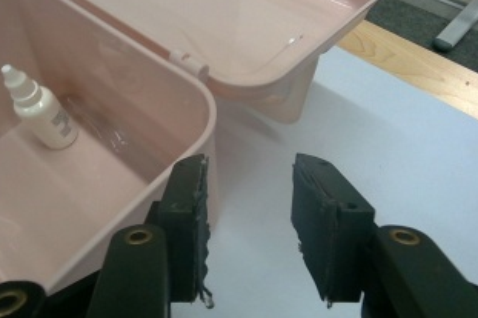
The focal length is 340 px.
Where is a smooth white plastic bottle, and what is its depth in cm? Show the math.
Location: (42, 112)
Edge pixels: (6, 65), (66, 146)
Apparent size = √((66 − 6)² + (146 − 65)²) = 101 px
Physical size ≈ 8.1 cm
Distance = focal length × physical size ÷ apparent size = 340 × 8.1 ÷ 101 = 27.3 cm
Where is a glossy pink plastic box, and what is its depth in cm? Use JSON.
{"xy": [74, 209], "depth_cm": 26.3}
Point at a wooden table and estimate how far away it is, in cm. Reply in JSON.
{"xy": [451, 77], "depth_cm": 34.3}
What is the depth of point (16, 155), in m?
0.290
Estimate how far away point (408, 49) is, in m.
0.365
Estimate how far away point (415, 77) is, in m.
0.345
